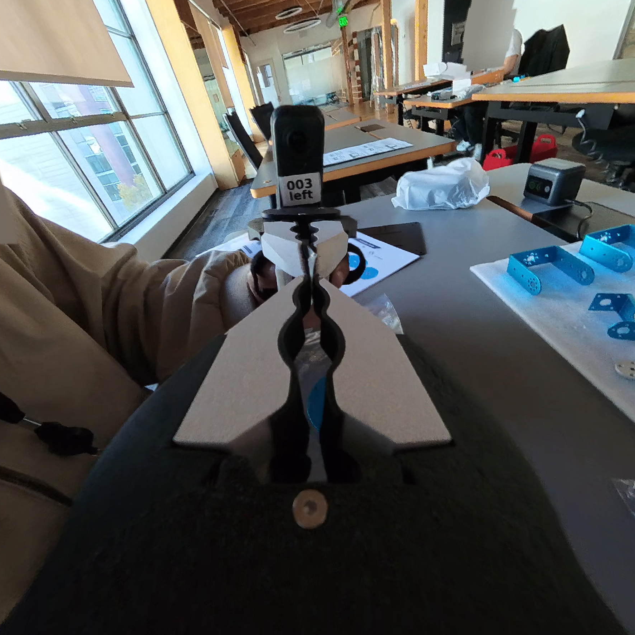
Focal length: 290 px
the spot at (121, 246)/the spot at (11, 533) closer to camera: spot at (11, 533)
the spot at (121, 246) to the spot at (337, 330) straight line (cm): 46.2
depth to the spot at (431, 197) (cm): 57.2
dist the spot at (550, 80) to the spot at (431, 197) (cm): 186.0
